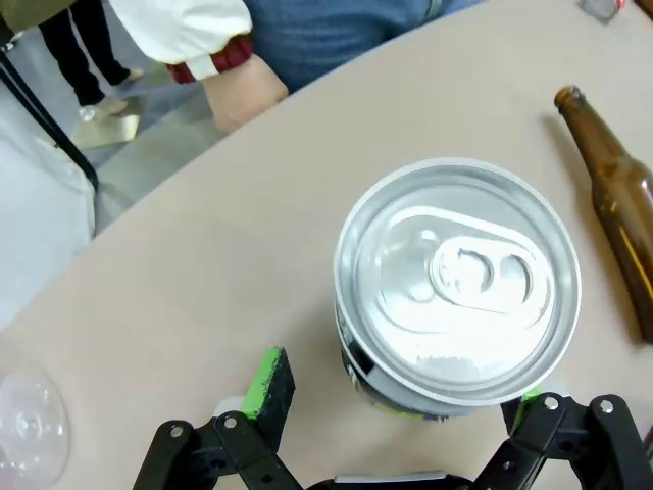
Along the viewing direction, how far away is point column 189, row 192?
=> 227 mm
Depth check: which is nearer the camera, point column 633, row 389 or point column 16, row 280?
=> Point column 633, row 389
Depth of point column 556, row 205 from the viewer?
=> 222 mm
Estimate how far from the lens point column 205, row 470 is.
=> 89 mm
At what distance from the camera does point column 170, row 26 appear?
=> 276 mm
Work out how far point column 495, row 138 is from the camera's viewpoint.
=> 243 mm
